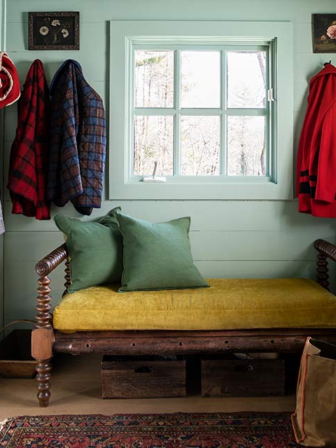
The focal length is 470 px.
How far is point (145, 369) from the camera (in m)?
2.47
